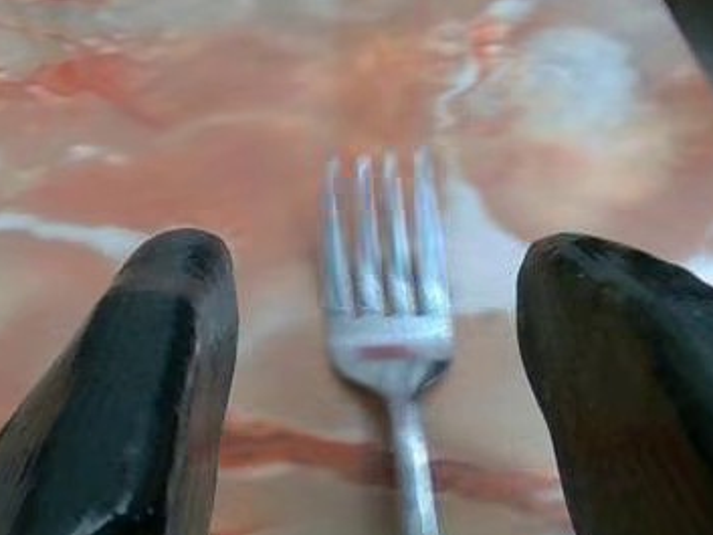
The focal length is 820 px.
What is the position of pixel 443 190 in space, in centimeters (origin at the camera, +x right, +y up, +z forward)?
(1.9, 1.7, 18.6)

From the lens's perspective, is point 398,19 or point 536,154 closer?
point 536,154

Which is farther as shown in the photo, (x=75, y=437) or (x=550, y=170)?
(x=550, y=170)

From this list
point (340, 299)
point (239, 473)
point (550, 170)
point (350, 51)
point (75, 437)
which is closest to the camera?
point (75, 437)

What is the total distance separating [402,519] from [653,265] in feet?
0.197

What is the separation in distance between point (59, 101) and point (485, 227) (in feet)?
0.398

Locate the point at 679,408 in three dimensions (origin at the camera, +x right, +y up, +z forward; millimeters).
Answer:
(26, -11, 67)

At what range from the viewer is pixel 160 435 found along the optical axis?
5.9 cm

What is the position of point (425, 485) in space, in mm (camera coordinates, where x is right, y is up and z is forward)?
(11, -35, 129)

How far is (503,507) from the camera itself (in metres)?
0.128

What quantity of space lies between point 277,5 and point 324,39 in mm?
27

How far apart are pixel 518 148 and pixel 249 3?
0.107 meters

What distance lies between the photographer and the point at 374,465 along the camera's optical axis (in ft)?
0.438

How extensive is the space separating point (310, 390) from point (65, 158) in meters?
0.098

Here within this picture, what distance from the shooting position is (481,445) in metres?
0.137

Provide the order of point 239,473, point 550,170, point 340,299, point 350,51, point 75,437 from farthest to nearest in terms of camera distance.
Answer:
point 350,51
point 550,170
point 340,299
point 239,473
point 75,437

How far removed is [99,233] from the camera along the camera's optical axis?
0.176 m

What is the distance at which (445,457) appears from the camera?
0.443 ft

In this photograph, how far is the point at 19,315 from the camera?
0.158 meters

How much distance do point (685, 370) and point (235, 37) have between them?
0.197 meters

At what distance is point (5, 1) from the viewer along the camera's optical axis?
259 millimetres

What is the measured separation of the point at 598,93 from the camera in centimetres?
21.6
